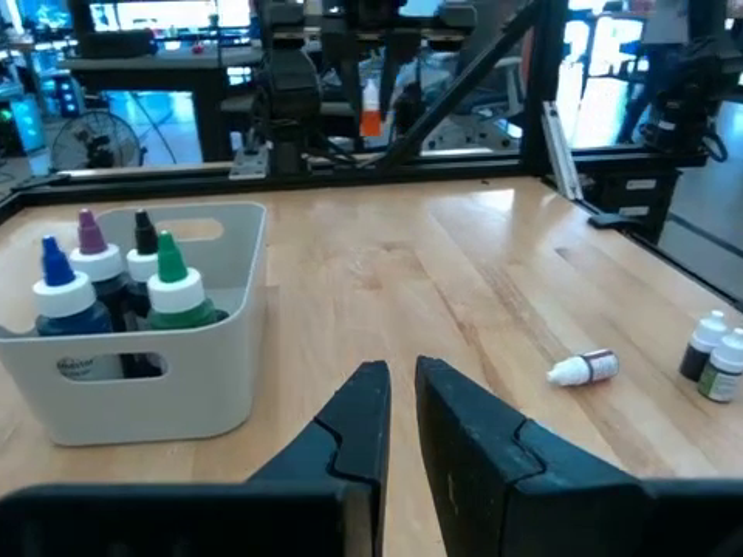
1. fingers to the white cap @ (x=62, y=300) how far
In centimeters, please.
approximately 21.2cm
2. Suppose you drive the end effector forward by 40cm. Would you still come up short of the small bottle @ (x=726, y=365)? Return a boolean.
false
3. what's the side-to-side gap from the fingers to the small bottle @ (x=726, y=365)
In centimeters, please.
21.5cm right
